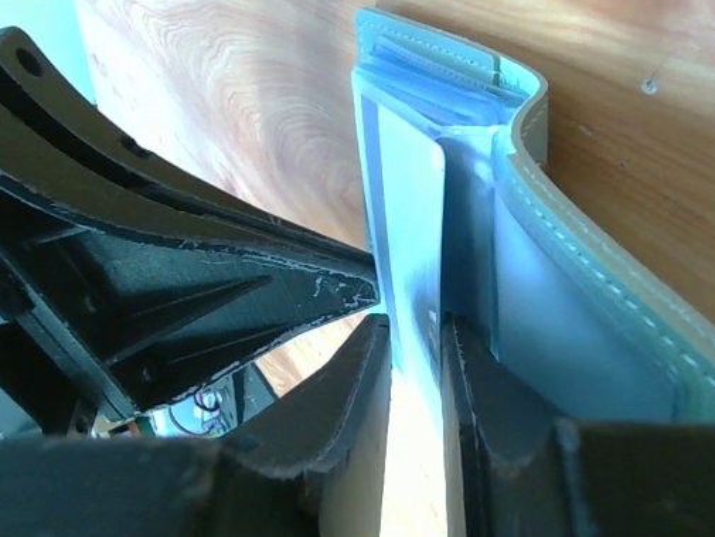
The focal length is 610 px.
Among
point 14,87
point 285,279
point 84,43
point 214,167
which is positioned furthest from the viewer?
point 84,43

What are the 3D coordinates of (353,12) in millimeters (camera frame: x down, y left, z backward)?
(-74, 1, -175)

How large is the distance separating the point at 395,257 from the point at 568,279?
2.44 inches

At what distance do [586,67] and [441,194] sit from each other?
3.7 centimetres

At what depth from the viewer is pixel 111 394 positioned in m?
0.177

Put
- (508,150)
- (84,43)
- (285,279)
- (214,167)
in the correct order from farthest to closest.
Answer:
(84,43)
(214,167)
(285,279)
(508,150)

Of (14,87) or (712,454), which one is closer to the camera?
(712,454)

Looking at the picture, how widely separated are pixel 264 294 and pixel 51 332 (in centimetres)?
5.5

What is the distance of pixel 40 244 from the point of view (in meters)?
0.155

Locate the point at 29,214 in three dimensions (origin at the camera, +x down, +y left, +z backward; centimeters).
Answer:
(-1.3, 7.8, -15.2)

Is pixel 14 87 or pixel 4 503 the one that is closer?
pixel 4 503

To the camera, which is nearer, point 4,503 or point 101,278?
point 4,503

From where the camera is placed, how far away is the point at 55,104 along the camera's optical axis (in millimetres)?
160

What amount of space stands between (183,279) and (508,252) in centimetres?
9.8

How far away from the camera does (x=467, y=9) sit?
0.134 meters

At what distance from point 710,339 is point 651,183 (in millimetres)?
39

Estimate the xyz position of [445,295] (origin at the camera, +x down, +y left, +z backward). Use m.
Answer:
(0.006, -0.020, -0.135)

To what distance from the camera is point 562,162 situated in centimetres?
12.4

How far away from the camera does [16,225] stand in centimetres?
14.9

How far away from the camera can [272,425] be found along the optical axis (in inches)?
3.23

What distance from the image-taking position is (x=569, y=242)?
0.313 ft

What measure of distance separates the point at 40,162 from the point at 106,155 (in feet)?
0.067

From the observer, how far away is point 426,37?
0.466 feet
